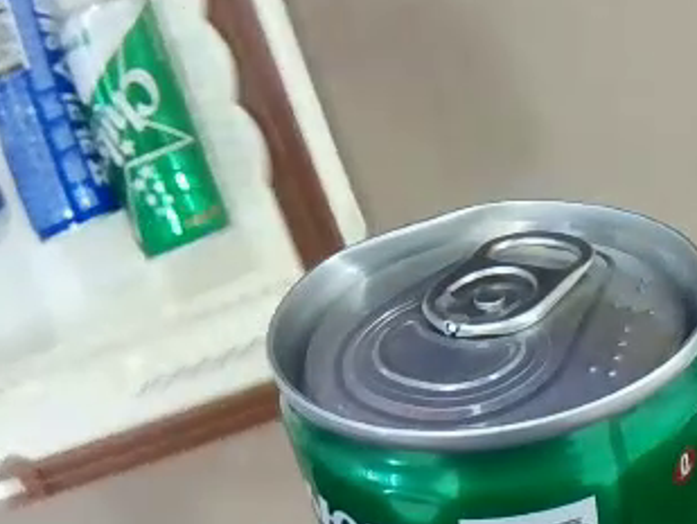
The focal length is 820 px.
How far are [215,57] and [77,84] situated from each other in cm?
7.7

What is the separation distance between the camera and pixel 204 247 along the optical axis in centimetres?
45.7

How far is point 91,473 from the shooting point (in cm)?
27.6

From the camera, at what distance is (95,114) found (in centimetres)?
39.7

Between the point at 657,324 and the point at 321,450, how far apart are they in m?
0.044

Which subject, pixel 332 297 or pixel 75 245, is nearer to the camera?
pixel 332 297

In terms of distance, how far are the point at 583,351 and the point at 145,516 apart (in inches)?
18.20

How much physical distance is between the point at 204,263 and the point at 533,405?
0.386m

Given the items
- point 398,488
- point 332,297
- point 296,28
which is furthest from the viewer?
point 296,28

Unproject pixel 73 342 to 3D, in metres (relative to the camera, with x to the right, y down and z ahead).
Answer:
(-0.165, 0.048, 0.470)

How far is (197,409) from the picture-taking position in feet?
0.885

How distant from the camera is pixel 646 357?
0.295 ft

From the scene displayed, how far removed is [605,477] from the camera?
0.085 meters

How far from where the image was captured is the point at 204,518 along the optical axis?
1.640 feet

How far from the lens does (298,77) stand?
0.429 meters

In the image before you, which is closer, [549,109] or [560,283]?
[560,283]

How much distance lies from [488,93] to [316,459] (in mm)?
370

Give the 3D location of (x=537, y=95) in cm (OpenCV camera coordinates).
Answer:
(10.4, -9.2, 44.0)

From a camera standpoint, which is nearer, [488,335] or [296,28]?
[488,335]

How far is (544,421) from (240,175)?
0.377 meters

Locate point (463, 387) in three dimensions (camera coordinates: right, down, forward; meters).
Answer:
(0.013, 0.014, 0.093)

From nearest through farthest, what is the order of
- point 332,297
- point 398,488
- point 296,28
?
point 398,488 → point 332,297 → point 296,28

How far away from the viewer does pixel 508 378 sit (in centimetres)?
9.2
